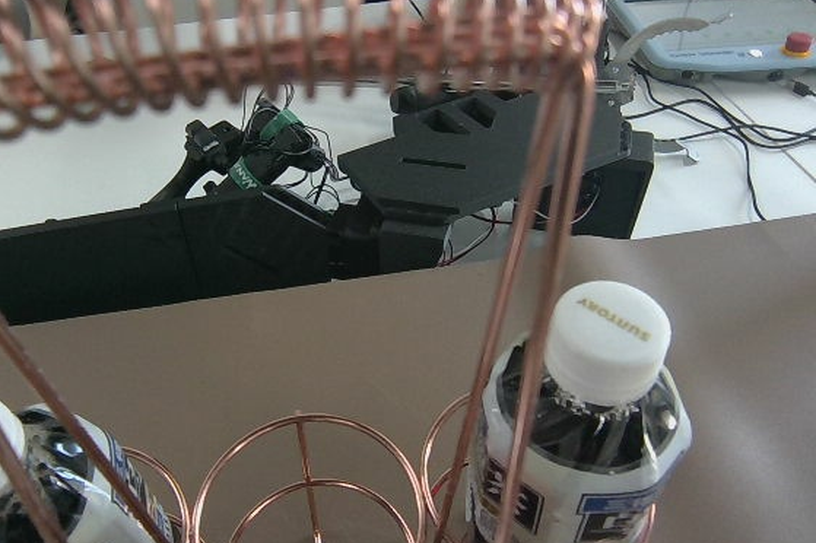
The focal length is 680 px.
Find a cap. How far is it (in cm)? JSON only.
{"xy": [609, 330], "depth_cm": 17.8}
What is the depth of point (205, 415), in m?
0.41
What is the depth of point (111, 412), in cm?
41.9
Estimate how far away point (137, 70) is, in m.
0.08
